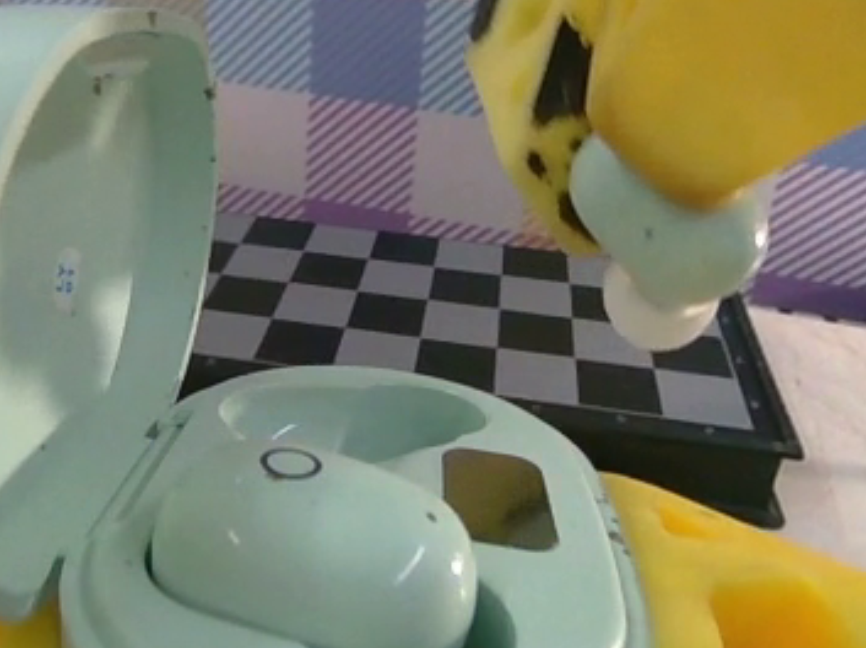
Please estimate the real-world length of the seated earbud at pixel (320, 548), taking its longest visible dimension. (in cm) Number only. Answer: 2
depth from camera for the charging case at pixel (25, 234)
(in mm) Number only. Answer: 74
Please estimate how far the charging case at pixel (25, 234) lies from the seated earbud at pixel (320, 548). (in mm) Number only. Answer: 34
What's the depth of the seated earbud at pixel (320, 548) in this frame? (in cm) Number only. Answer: 6
